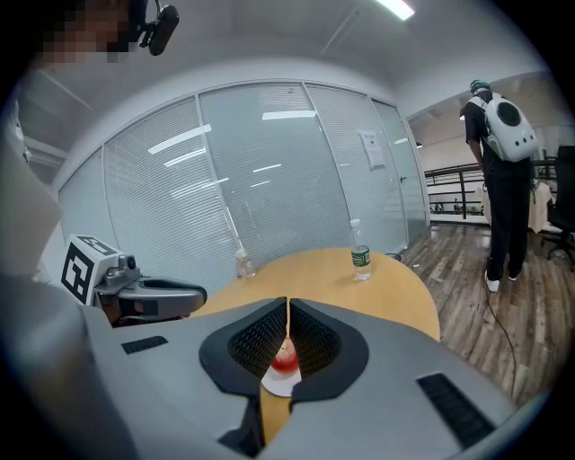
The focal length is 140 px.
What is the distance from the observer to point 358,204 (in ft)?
4.340

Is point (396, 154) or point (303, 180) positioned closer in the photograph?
point (303, 180)

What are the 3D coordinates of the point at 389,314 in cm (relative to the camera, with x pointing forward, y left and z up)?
(27.3, -26.3, -22.3)

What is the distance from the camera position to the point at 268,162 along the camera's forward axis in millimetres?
1022

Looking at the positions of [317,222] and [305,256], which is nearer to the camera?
[305,256]

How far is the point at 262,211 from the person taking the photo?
1040mm

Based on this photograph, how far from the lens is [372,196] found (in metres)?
1.389

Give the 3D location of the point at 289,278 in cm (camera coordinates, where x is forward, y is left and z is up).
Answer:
(64.8, -0.4, -24.3)

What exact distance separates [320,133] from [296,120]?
262 mm

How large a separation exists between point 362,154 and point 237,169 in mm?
1335

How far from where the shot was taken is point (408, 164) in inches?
64.80

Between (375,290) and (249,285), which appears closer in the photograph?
(375,290)

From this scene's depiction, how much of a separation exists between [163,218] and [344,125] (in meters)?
1.944

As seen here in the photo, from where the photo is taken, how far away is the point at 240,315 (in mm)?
73

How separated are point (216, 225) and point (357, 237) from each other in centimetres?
92.7

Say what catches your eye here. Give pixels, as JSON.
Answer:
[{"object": "person", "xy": [500, 180]}, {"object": "plate", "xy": [272, 387]}, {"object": "apple", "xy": [285, 360]}]

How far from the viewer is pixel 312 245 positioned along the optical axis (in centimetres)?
119.1

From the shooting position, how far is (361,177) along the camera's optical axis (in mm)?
1323
